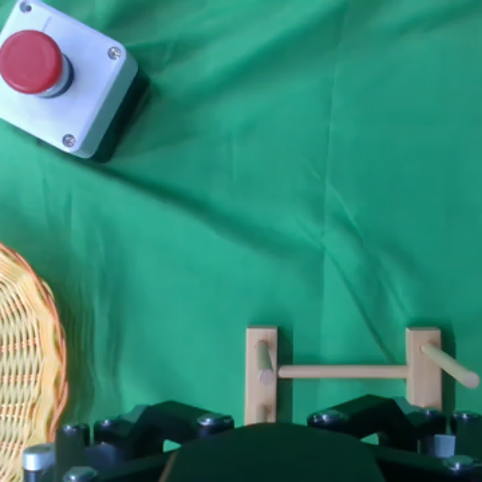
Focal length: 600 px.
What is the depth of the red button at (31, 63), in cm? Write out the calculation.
Actual size ~ 3.3 cm
Edge pixels: (31, 31), (31, 94)
Apparent size = 94 - 31 = 63 px
Depth = focal length * actual size / apparent size = 600 * 3.3 / 63 = 31.4 cm
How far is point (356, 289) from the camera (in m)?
0.42
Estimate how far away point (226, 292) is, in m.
0.42
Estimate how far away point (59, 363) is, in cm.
39.3
